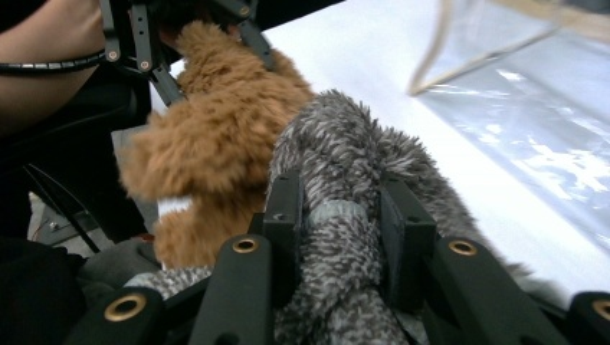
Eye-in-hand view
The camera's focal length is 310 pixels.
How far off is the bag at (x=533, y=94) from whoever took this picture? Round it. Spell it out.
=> thirty-one centimetres
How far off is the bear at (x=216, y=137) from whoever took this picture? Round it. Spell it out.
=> seventeen centimetres
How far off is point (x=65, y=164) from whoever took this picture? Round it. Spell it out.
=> forty-two centimetres
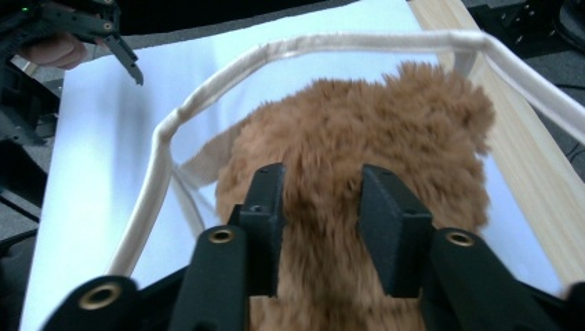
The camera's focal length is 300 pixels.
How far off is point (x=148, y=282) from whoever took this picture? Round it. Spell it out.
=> thirty centimetres
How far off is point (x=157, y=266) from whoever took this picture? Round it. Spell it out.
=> thirty centimetres
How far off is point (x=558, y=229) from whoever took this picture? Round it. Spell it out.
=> twenty-nine centimetres
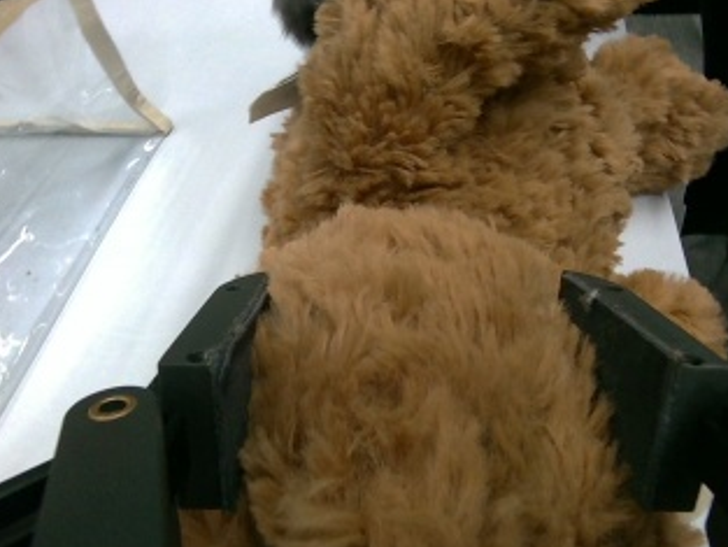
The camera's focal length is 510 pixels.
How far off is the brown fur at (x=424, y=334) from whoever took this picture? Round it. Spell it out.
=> nine centimetres
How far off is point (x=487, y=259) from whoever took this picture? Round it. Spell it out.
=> ten centimetres
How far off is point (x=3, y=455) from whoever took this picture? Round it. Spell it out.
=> twenty-one centimetres
